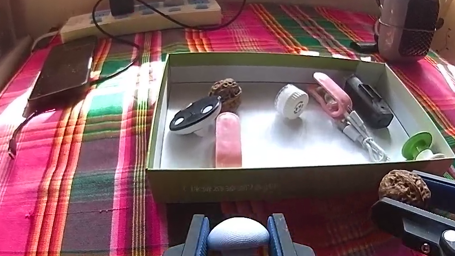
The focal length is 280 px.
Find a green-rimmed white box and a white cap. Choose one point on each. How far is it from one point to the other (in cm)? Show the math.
Green-rimmed white box: at (304, 156), depth ~ 22.4 cm
White cap: at (291, 100), depth ~ 23.5 cm
Offset in the image plane ~ 4.8 cm
Depth offset = 23.5 - 22.4 = 1.1 cm
Distance = sqrt(offset in the image plane**2 + depth offset**2) = sqrt(4.8**2 + 1.1**2) = 4.9 cm
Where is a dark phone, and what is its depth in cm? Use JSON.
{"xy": [64, 77], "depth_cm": 26.9}
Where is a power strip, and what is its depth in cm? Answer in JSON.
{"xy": [197, 11], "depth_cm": 38.8}
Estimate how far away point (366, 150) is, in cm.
23.3
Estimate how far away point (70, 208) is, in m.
0.176
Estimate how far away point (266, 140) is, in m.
0.233
